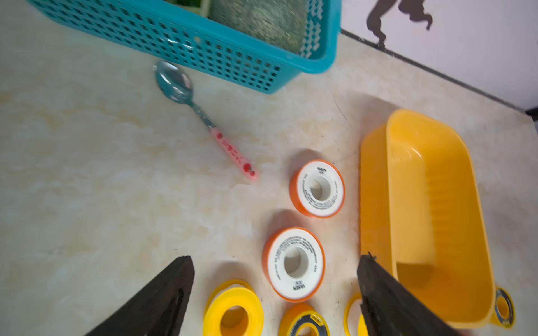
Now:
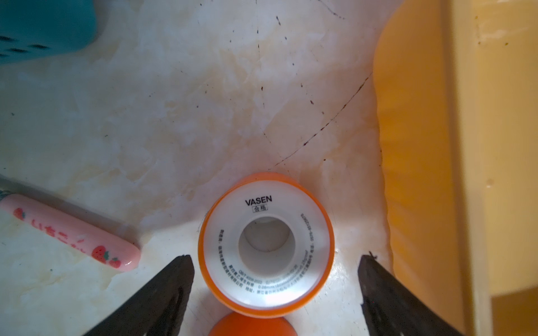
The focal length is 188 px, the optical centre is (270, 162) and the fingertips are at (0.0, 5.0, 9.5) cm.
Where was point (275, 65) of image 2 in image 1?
[328, 131]
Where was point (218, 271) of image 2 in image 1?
[301, 190]
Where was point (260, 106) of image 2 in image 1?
[320, 142]
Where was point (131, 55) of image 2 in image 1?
[280, 103]
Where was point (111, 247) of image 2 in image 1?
[251, 166]
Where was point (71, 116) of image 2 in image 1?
[250, 111]
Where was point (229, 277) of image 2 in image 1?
[304, 194]
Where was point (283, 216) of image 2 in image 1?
[328, 179]
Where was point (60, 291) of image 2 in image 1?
[207, 180]
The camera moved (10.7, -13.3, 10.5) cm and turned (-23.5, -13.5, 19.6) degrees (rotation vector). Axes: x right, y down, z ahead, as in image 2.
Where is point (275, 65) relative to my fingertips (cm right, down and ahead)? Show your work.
Same point in image 1: (328, 131)
Lens distortion: small
With the camera's turn undone = (328, 131) rotated by (23.5, 13.5, -19.6) degrees = (365, -3)
Disparity in x = 365 - 275 = 90 px
Pixels from centre = 365 - 270 = 95 px
Depth = (focal length · move right - pixels from centre · move ahead) / disparity = (188 · 10.7 - 95 · 10.5) / 90 = (2011.6 - 997.5) / 90 = 1014.1 / 90 = 11.3 cm
Right of the camera ≈ 0.3 cm
Down from the camera ≈ -5.4 cm
Offset = (right, down, depth) - fingertips = (0.3, -5.4, 11.3) - (0.0, 5.0, 9.5) = (0.3, -10.4, 1.8) cm
Between the fingers? no
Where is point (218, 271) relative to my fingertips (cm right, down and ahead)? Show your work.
Same point in image 1: (301, 190)
Lens distortion: small
With the camera's turn undone = (301, 190) rotated by (23.5, 13.5, -19.6) degrees = (346, 90)
Disparity in y = 90 - 271 = -181 px
Pixels from centre = 90 - 162 = -72 px
Depth = (focal length · move down - pixels from centre · move ahead) / disparity = (188 · (-13.3) - (-72) · 10.5) / (-181) = (-2500.4 - (-756)) / (-181) = -1744.4 / (-181) = 9.6 cm
Right of the camera ≈ -2.7 cm
Down from the camera ≈ 5.2 cm
Offset = (right, down, depth) - fingertips = (-2.7, 5.2, 9.6) - (0.0, 5.0, 9.5) = (-2.7, 0.2, 0.1) cm
Between the fingers? maybe
